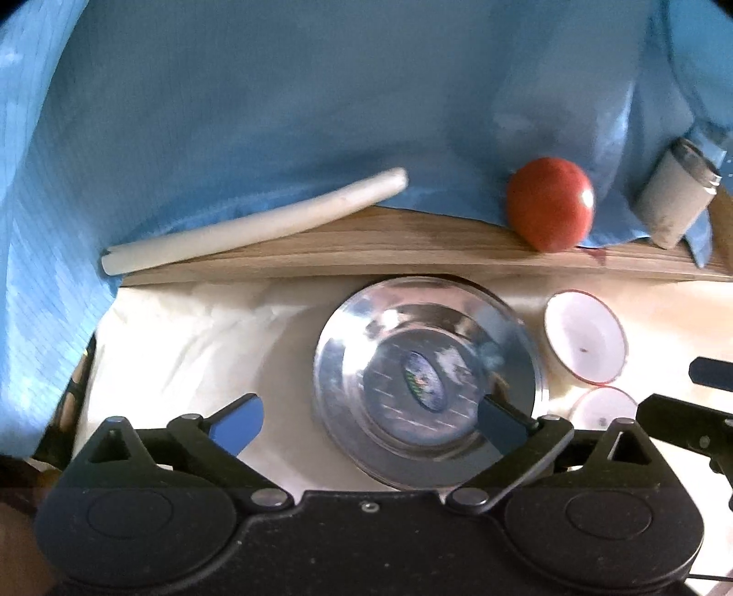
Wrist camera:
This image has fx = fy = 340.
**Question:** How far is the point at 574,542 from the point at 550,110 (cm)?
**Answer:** Straight line: 23.4 centimetres.

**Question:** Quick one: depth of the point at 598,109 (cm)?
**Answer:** That's 16.1 centimetres.

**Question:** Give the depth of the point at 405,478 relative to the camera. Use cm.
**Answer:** Around 18.1 centimetres.

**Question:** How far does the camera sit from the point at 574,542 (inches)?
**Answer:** I'd say 1.5 inches.

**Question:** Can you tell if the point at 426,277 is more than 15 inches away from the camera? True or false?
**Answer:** False

